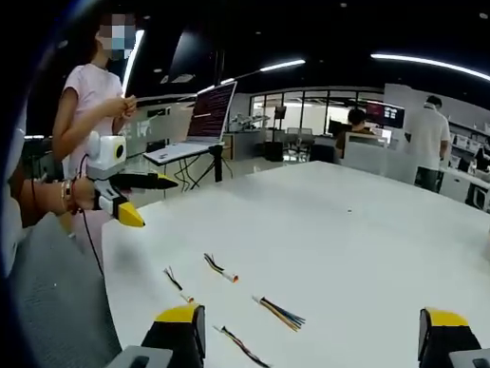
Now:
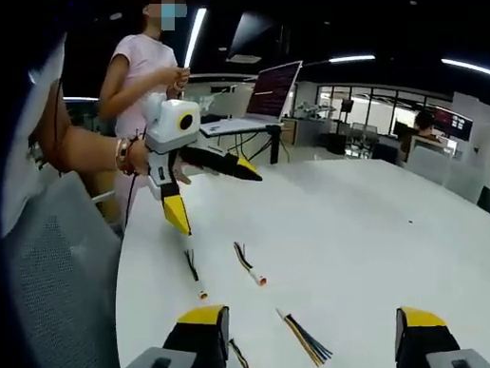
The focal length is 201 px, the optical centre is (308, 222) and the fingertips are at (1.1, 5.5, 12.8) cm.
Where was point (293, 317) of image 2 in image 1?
[267, 299]
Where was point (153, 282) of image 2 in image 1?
[143, 300]
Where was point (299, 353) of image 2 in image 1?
[278, 324]
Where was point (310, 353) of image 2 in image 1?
[286, 322]
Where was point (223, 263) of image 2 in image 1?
[198, 272]
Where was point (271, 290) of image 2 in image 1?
[243, 283]
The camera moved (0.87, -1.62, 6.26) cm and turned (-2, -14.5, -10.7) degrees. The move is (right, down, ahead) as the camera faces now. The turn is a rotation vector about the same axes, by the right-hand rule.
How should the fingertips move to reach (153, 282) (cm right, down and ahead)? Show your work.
In image 1: (143, 300)
Lens distortion: too large to triangulate
Estimated depth ≈ 20.4 cm
Right of the camera ≈ -21.1 cm
Down from the camera ≈ 8.2 cm
Offset = (right, down, depth) − fingertips = (-21.1, 8.2, 20.4) − (1.1, 5.5, 12.8) = (-22.2, 2.7, 7.6) cm
Between the fingers? no
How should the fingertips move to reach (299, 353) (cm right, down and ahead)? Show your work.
In image 1: (278, 324)
Lens distortion: too large to triangulate
Estimated depth ≈ 17.1 cm
Right of the camera ≈ -0.9 cm
Down from the camera ≈ 13.1 cm
Offset = (right, down, depth) − fingertips = (-0.9, 13.1, 17.1) − (1.1, 5.5, 12.8) = (-2.0, 7.6, 4.3) cm
Between the fingers? no
